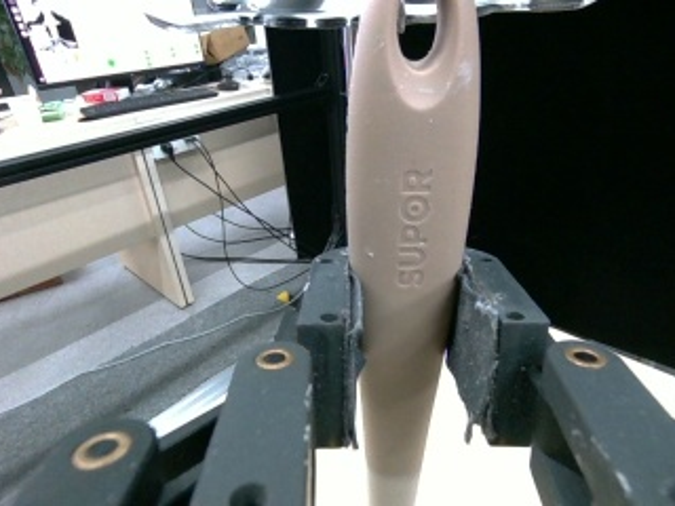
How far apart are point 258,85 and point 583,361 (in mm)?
2031

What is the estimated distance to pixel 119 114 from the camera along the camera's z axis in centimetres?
158.9

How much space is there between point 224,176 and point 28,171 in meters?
0.97

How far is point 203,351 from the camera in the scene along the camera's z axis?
1.68 meters

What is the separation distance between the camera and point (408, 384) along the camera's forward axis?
0.377 feet

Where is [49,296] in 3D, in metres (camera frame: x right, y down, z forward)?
(-1.279, 0.193, 2.110)

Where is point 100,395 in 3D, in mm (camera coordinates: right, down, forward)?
(-765, 461, 1522)

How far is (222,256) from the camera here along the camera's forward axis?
2294 millimetres

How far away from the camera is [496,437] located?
0.269 ft

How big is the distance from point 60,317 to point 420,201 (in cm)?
220.7

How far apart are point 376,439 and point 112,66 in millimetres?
1989

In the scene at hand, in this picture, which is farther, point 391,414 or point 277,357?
point 391,414

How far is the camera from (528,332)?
0.07 metres

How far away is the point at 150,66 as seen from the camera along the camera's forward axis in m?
1.86

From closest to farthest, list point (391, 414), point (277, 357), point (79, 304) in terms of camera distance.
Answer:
point (277, 357) < point (391, 414) < point (79, 304)

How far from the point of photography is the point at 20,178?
91.3 cm

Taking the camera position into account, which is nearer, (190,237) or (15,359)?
(15,359)

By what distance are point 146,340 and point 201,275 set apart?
461 mm

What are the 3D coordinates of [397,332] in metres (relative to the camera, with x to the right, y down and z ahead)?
(0.014, 0.018, 0.102)

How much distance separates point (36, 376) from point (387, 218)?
6.294 feet

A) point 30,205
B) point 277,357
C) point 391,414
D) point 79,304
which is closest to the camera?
point 277,357

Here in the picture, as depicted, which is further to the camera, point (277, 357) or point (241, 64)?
point (241, 64)

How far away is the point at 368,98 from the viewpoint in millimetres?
80
